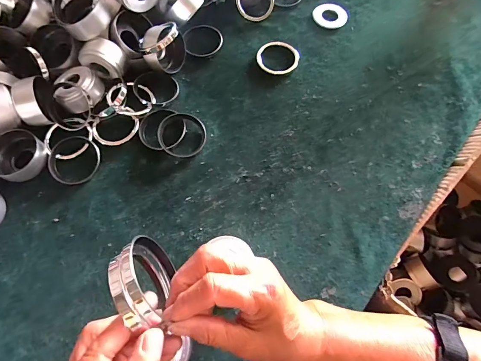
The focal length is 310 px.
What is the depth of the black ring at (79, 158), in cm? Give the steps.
Opposite edges: (47, 160), (100, 160)
Real span ~ 7.5 cm
Apparent span = 100 - 47 = 53 px
Depth = focal length * real span / apparent span = 310 * 7.5 / 53 = 43.9 cm
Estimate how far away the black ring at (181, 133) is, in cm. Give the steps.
Opposite edges: (156, 135), (206, 135)
Real span ~ 7.2 cm
Apparent span = 206 - 156 = 50 px
Depth = focal length * real span / apparent span = 310 * 7.2 / 50 = 44.6 cm
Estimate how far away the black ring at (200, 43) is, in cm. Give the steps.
Opposite edges: (184, 41), (223, 41)
Real span ~ 6.7 cm
Apparent span = 223 - 184 = 39 px
Depth = focal length * real span / apparent span = 310 * 6.7 / 39 = 53.3 cm
